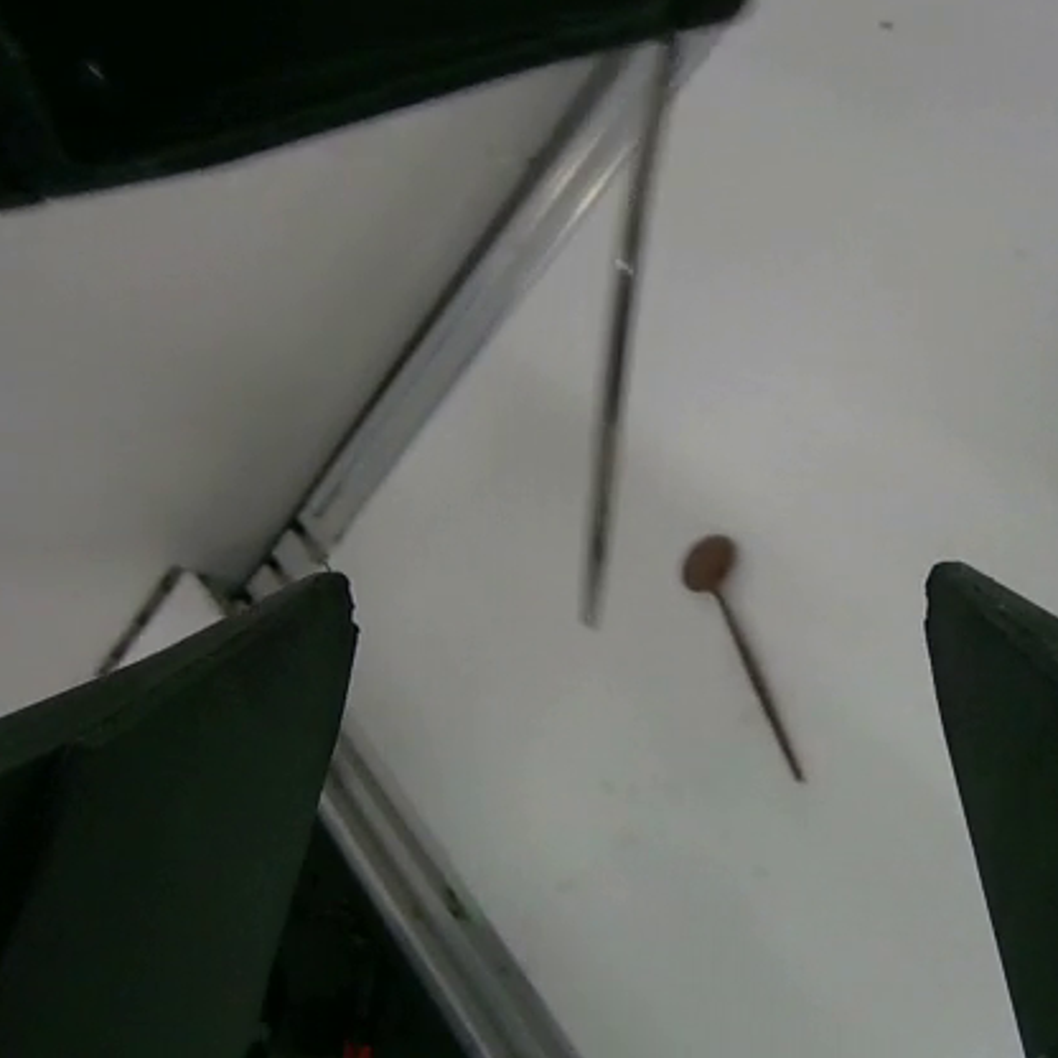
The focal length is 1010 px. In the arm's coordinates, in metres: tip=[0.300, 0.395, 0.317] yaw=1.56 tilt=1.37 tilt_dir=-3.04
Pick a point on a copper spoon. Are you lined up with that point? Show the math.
Copper spoon: pixel (710, 560)
Where the gripper would land if lowered vertically: (1025, 813)
Offset right in the picture ≈ -0.125 m
Offset up in the picture ≈ 0.124 m
Picture right, in the arm's axes = (cos(yaw), sin(yaw)) = (cos(1.56), sin(1.56)) = (0.011, 1.000)
Picture up, in the arm's axes = (-sin(yaw), cos(yaw)) = (-1.000, 0.011)
Move = offset right × picture right + offset up × picture up = -0.125 × (0.011, 1.000) + 0.124 × (-1.000, 0.011) = (-0.125, -0.124) m
Goal = tip + move = (0.300, 0.395) + (-0.125, -0.124) = (0.175, 0.271) m
Distance to move = √((-0.125)² + (-0.124)²) = 0.176 m
Lined up (within 0.02 m)? 0.176 ≥ 0.02, so no
